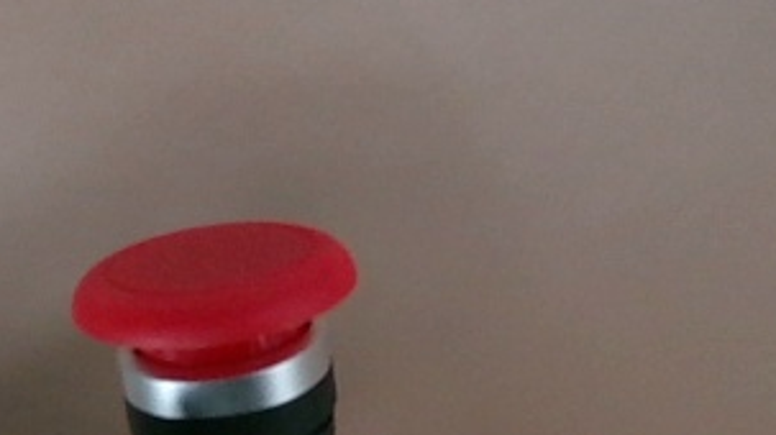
What's the minimum gripper opening that fits around the red cap at (211, 300) (inches)? -> 1.4
How far is the red cap at (211, 300) from where the picture was taken (inches)? -> 5.0
